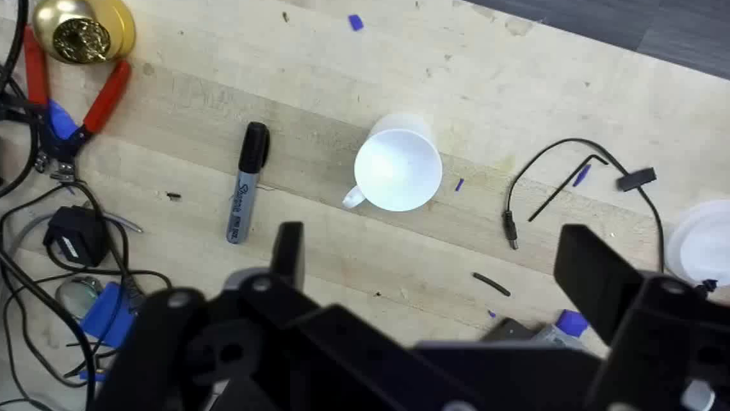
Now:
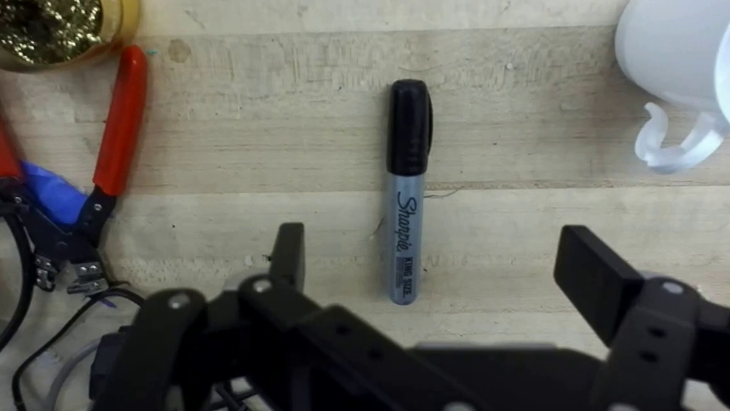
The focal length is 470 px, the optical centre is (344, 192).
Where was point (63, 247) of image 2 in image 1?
[56, 150]
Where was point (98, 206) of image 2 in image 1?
[81, 135]
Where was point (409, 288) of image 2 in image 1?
[236, 234]
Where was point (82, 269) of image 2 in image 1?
[62, 166]
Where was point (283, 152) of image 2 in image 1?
[189, 138]
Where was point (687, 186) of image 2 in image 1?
[399, 228]
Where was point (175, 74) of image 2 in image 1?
[143, 80]
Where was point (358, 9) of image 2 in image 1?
[243, 79]
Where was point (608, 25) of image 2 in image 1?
[366, 128]
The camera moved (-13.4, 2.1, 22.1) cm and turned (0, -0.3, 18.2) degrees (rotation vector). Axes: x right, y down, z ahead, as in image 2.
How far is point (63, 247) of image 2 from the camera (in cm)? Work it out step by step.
Match in image 1: (56, 150)
Lens distortion: small
Without the rotation = (56, 150) rotated by (0, 0.3, -18.2) degrees = (61, 242)
Disparity in y = 242 - 247 = -5 px, too small to triangulate
Depth by eye ~ 29.3 cm
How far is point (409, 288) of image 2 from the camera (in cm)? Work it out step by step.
Match in image 1: (236, 234)
Lens distortion: small
Without the rotation = (236, 234) rotated by (0, 0.3, -18.2) degrees = (257, 265)
Disparity in x = 257 - 409 = -152 px
Pixels from centre = 257 - 344 = -87 px
Depth = (focal length * move right - pixels from centre * move ahead) / disparity = (470 * (-13.4) - (-87) * 22.1) / (-152) = (-6298 - (-1922.7)) / (-152) = -4375.3 / (-152) = 28.8 cm
